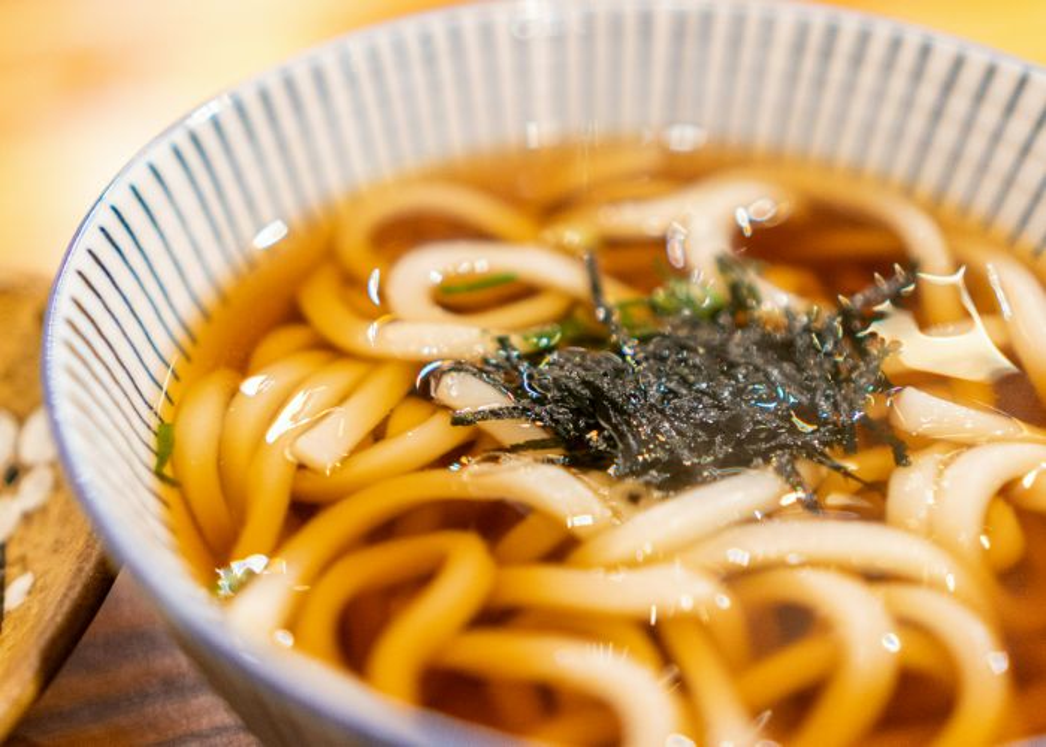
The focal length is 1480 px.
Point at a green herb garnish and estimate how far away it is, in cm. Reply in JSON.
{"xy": [701, 386], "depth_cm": 20.1}
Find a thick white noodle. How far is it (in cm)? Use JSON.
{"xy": [839, 555], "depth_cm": 18.8}
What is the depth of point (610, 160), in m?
0.260
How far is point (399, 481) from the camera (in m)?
0.198
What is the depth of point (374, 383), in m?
0.211
